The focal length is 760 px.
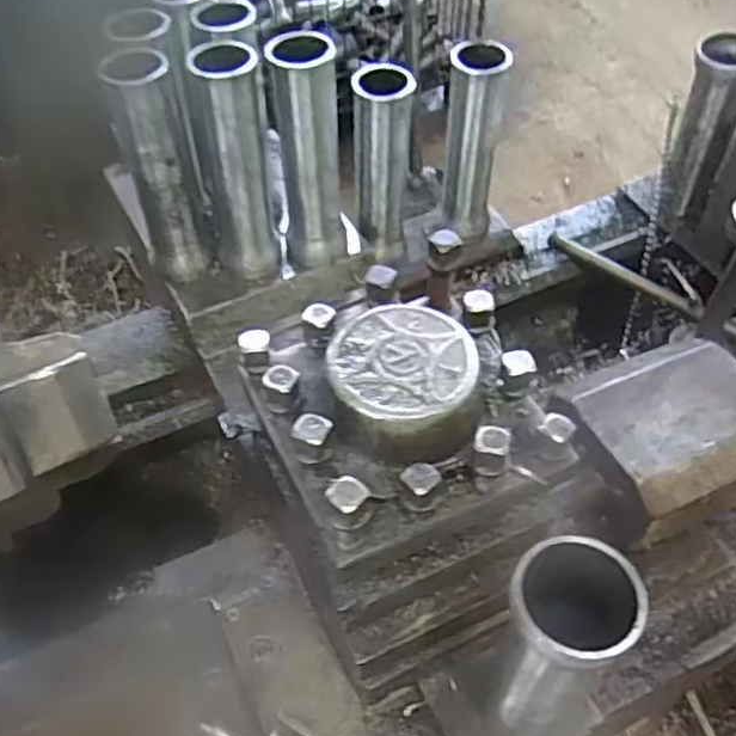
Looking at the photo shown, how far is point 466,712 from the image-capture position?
0.492 metres

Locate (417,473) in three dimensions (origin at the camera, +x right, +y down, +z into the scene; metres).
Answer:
(0.025, 0.055, 0.392)

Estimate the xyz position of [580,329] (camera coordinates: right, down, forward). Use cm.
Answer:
(24.8, -4.5, 90.4)

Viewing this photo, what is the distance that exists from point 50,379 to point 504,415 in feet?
0.906

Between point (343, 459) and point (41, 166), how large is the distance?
1771mm

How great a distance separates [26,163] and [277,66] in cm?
157.2

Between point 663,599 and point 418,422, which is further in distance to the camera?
point 663,599

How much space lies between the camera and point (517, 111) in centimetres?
237.0

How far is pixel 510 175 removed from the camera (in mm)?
2224

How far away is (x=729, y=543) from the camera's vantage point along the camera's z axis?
58.8 centimetres

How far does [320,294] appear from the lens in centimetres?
70.5

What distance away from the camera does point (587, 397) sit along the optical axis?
1.801ft

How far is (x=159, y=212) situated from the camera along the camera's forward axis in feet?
2.084

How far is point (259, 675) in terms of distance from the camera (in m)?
0.515

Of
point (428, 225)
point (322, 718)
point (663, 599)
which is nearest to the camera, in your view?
point (322, 718)

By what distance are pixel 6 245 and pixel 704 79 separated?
1.823m

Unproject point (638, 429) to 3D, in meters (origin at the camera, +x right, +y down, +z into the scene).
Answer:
(0.188, 0.043, 0.534)

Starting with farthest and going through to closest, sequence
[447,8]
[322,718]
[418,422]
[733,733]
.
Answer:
[447,8] → [733,733] → [322,718] → [418,422]

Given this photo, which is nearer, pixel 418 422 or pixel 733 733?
pixel 418 422

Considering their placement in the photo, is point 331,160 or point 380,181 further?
point 380,181

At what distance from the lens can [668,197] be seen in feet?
2.707

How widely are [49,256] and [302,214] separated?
1493mm

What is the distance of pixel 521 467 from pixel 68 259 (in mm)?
1767
